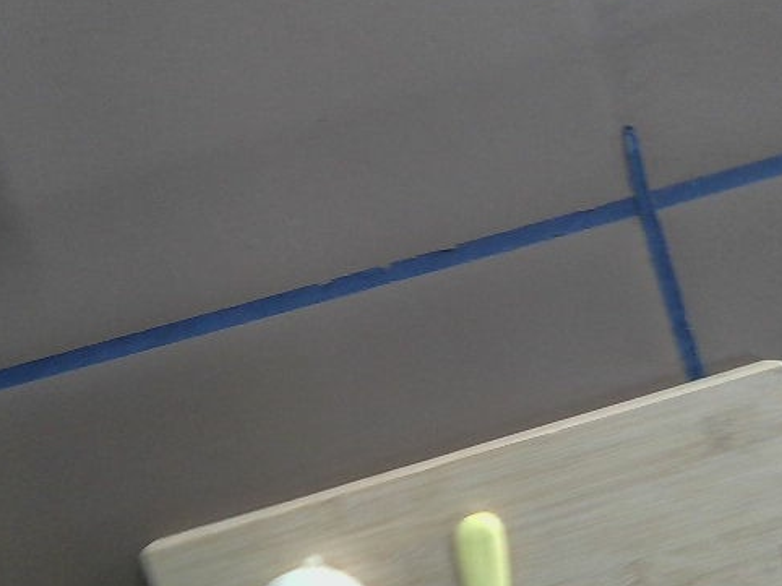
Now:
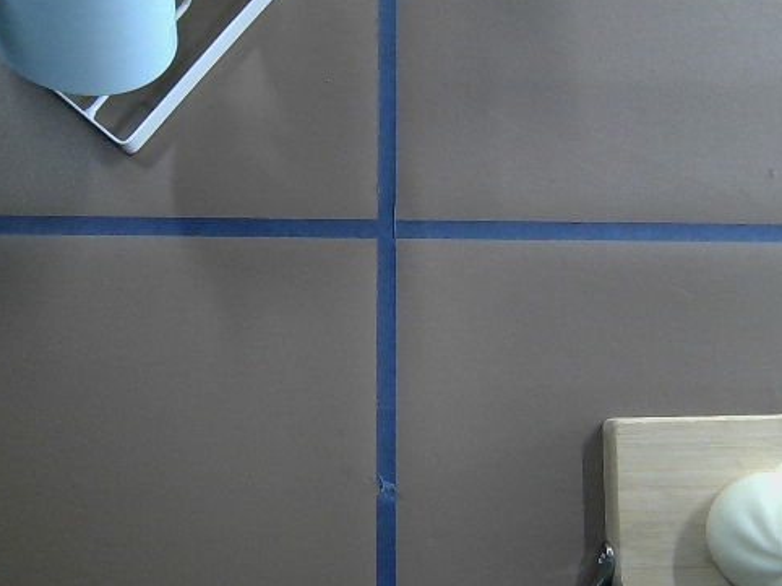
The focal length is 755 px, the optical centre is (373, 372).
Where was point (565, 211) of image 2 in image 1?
[47, 342]
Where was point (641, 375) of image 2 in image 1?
[175, 487]
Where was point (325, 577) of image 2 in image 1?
out of view
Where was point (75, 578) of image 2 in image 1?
out of view
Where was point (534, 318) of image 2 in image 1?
[49, 463]
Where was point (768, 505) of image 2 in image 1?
out of view
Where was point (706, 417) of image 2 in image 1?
[236, 520]
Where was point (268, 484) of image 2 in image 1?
out of view
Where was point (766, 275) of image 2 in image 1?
[276, 344]
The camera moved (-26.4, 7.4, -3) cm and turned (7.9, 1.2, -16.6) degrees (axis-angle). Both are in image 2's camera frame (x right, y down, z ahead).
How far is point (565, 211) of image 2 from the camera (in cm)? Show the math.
In image 1: (47, 342)
Lens distortion: small
With the camera's turn undone = (47, 342) rotated by (-7.9, -1.2, 16.6) degrees = (37, 350)
Parallax in x = 37 − 565 = -528 px
Pixels from centre = 37 − 373 = -336 px
Depth = (focal length × move right − pixels from centre × move ahead) / parallax = (755 × (-26.4) − (-336) × (-3)) / (-528) = (-19932 − 1008) / (-528) = -20940 / (-528) = 39.7 cm
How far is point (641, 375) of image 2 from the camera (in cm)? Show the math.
In image 1: (175, 487)
Lens distortion: small
With the camera's turn undone = (175, 487) rotated by (-7.9, -1.2, 16.6) degrees = (112, 529)
Parallax in x = 112 − 641 = -529 px
Pixels from centre = 112 − 373 = -261 px
Depth = (focal length × move right − pixels from centre × move ahead) / parallax = (755 × (-26.4) − (-261) × (-3)) / (-529) = (-19932 − 783) / (-529) = -20715 / (-529) = 39.2 cm
